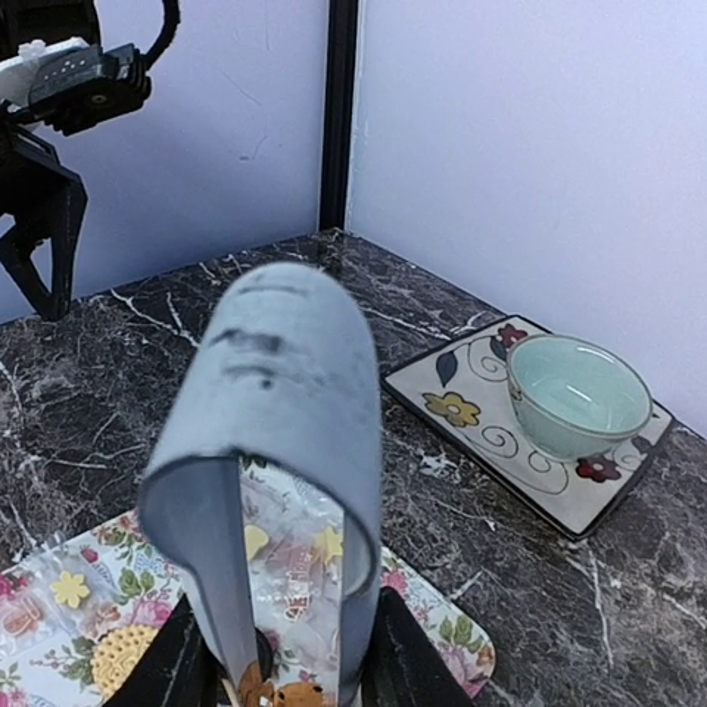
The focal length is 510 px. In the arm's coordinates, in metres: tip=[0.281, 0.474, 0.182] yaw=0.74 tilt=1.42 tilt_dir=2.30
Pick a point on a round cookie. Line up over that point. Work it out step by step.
Round cookie: at (120, 651)
Going straight down, the gripper lands at: (290, 611)
Offset right in the picture ≈ -0.081 m
Offset up in the picture ≈ 0.047 m, after correcting for the viewing angle (in raw pixels, the point is below the landing spot)
Picture right, in the arm's axes = (cos(yaw), sin(yaw)) = (cos(0.74), sin(0.74)) = (0.738, 0.674)
Picture up, in the arm's axes = (-sin(yaw), cos(yaw)) = (-0.674, 0.738)
Move = offset right × picture right + offset up × picture up = -0.081 × (0.738, 0.674) + 0.047 × (-0.674, 0.738) = (-0.091, -0.020) m
Goal = tip + move = (0.281, 0.474) + (-0.091, -0.020) = (0.190, 0.454) m
Length of the move = √((-0.091)² + (-0.020)²) = 0.093 m
Lined up to begin with (within 0.02 m)? 0.093 ≥ 0.02, so no
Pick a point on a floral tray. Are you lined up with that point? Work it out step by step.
Floral tray: at (47, 676)
Going straight down, the gripper lands at: (290, 611)
Offset right in the picture ≈ -0.122 m
Offset up in the picture ≈ 0.028 m, after correcting for the viewing angle (in raw pixels, the point is below the landing spot)
Picture right, in the arm's axes = (cos(yaw), sin(yaw)) = (cos(0.74), sin(0.74)) = (0.738, 0.674)
Picture up, in the arm's axes = (-sin(yaw), cos(yaw)) = (-0.674, 0.738)
Move = offset right × picture right + offset up × picture up = -0.122 × (0.738, 0.674) + 0.028 × (-0.674, 0.738) = (-0.109, -0.062) m
Goal = tip + move = (0.281, 0.474) + (-0.109, -0.062) = (0.172, 0.412) m
Length of the move = √((-0.109)² + (-0.062)²) = 0.125 m
Lined up (within 0.02 m)? 0.125 ≥ 0.02, so no
